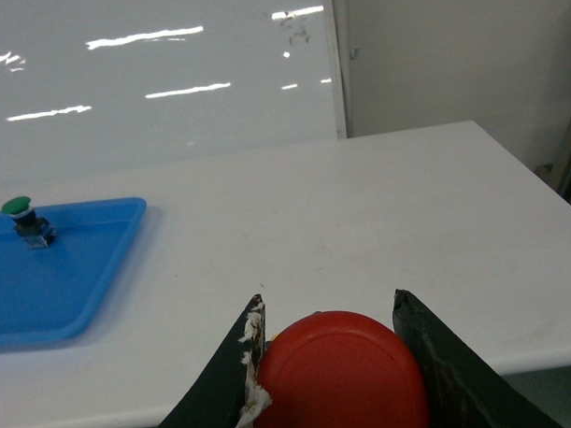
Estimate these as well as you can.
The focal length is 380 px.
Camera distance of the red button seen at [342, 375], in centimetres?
Roughly 8 cm from the viewpoint.
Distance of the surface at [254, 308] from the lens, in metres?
It's 0.09 m away.
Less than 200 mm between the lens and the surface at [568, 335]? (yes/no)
No
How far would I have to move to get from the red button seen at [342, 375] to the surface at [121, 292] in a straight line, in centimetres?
About 46 cm, straight-line.
